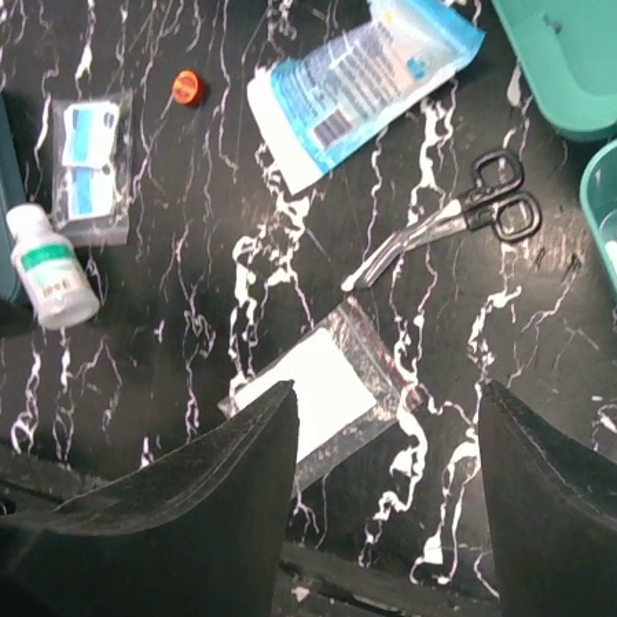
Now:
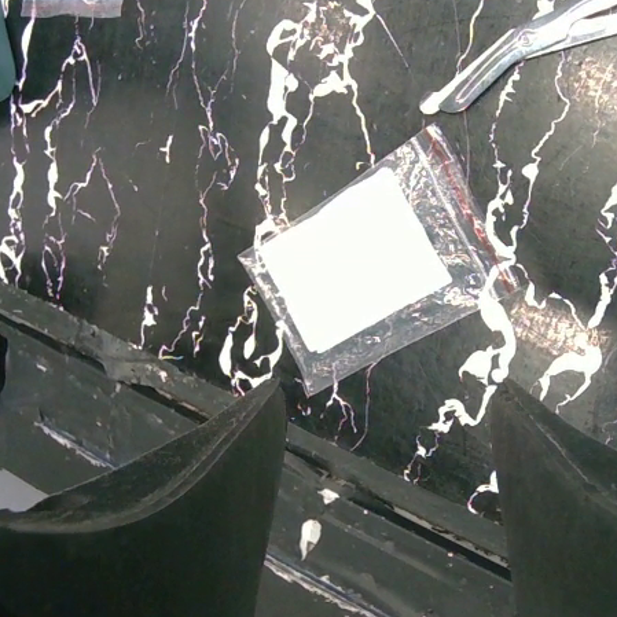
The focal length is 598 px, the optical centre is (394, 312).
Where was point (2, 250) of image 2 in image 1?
[17, 425]
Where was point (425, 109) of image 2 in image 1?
[344, 287]
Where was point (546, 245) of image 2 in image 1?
[436, 369]
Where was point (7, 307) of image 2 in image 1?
[15, 475]
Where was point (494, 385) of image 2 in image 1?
[416, 475]
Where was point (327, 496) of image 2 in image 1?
[300, 594]
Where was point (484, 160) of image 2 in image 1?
[387, 317]
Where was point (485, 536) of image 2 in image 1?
[429, 607]
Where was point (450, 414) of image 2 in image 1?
[387, 504]
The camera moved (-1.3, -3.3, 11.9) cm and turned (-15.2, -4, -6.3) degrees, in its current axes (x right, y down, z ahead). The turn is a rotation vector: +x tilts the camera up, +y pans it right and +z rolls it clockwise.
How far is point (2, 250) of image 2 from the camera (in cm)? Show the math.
In image 1: (17, 425)
Lens distortion: small
Corrected for the turn = (17, 425) rotated by (15.2, 4, 6.3) degrees = (74, 226)
Disparity in x = 74 - 2 = 72 px
Pixels from centre = 74 - 394 = -320 px
Depth = (focal length * move right - pixels from centre * move ahead) / disparity = (598 * (-1.3) - (-320) * 11.9) / 72 = (-777.4 - (-3808)) / 72 = 3030.6 / 72 = 42.1 cm
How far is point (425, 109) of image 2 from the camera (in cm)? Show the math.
In image 1: (344, 287)
Lens distortion: small
Corrected for the turn = (344, 287) rotated by (15.2, 4, 6.3) degrees = (397, 120)
Disparity in x = 397 - 425 = -28 px
Pixels from centre = 397 - 394 = 3 px
Depth = (focal length * move right - pixels from centre * move ahead) / disparity = (598 * (-1.3) - 3 * 11.9) / (-28) = (-777.4 - 35.7) / (-28) = -813.1 / (-28) = 29.0 cm
